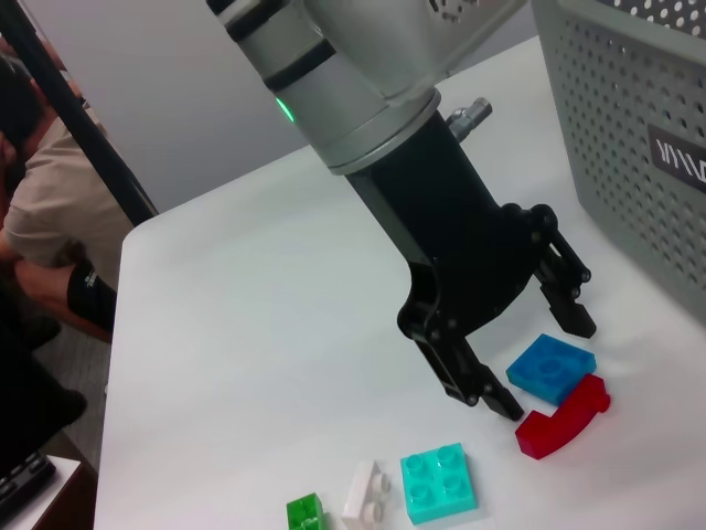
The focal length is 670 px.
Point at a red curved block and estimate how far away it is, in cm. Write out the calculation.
Location: (565, 416)
Endpoints: (520, 446), (606, 390)
Size in pixels = √((606 - 520)² + (446 - 390)²) = 103 px
True size ≈ 5.0 cm
Depth = focal length · true size / size in pixels = 670 · 5.0 / 103 = 32.5 cm
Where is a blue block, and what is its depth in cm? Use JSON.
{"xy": [549, 367], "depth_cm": 34.5}
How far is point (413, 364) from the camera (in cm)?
39.8
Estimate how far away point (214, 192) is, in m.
0.699
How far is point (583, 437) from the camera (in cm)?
32.1
